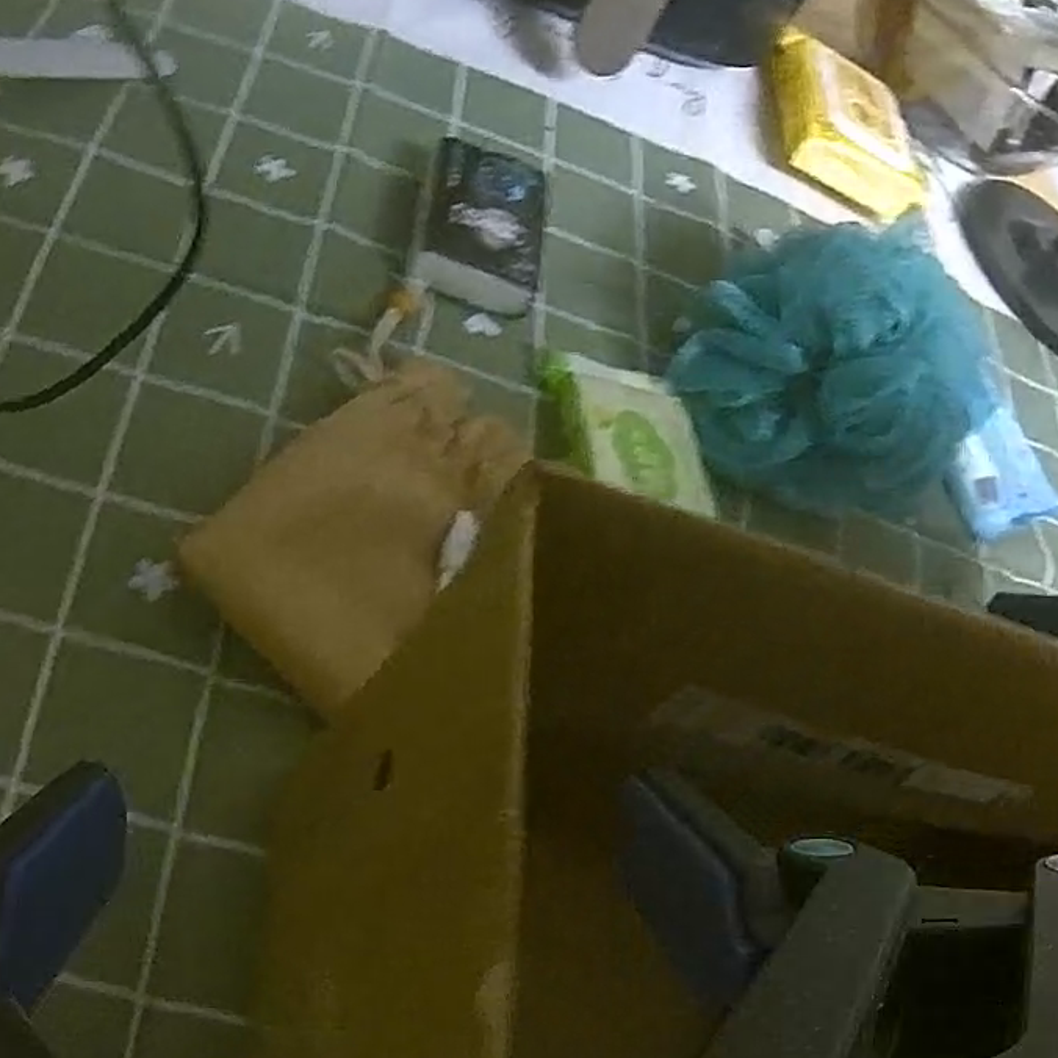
Q: Which is wider when you consider the real objects, the small black box at (x=484, y=213) or the pouf?
A: The pouf
Q: is the pouf down or up from the open cardboard box at (x=777, y=714) in the photo? one word answer
A: Up
Q: Direction check: does moving the small black box at (x=484, y=213) to the open cardboard box at (x=777, y=714) mean going left or right in the image?
A: Right
Q: If the small black box at (x=484, y=213) were picked up and set down at the pouf, which way would it have moved across the image: left or right?
A: Right
Q: The open cardboard box at (x=777, y=714) is the goal: which vertical direction on screen gets the small black box at (x=484, y=213) there?
A: Down
Q: Measured from the camera, is the open cardboard box at (x=777, y=714) closer or farther than the pouf?
A: Closer
Q: Would you say the open cardboard box at (x=777, y=714) is farther from the viewer than the small black box at (x=484, y=213), or closer to the viewer?
A: Closer
